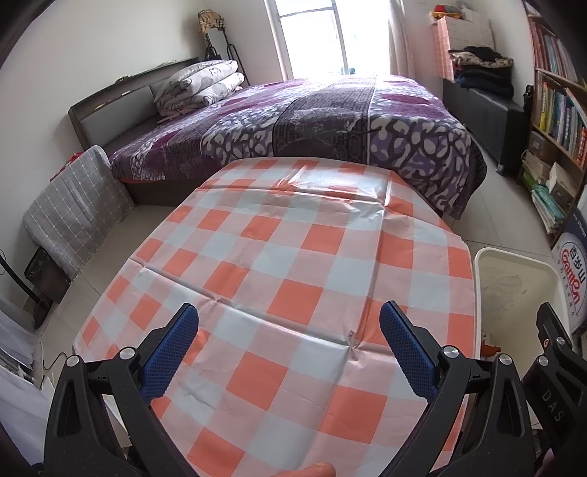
(1) Which of pixel 372,99 or the orange-and-white checked tablecloth seen at 279,257 is the shorter distance from the camera? Return JSON.
Solution: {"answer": "orange-and-white checked tablecloth seen at 279,257"}
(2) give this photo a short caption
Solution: checked cloth in a bedroom, seen past gripper jaws
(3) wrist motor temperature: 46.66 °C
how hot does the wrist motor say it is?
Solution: the wrist motor reads 46.66 °c.
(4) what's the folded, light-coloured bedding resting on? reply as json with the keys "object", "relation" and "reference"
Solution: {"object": "folded light bedding", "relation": "on", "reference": "bed"}
(5) Can you tell me whether pixel 409,131 or the purple blanket seen at 312,121 is closer to the camera? Return JSON.
Solution: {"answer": "pixel 409,131"}
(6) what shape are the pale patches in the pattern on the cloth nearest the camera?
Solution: they're roughly square.
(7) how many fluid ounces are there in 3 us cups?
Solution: 24 us fluid ounces
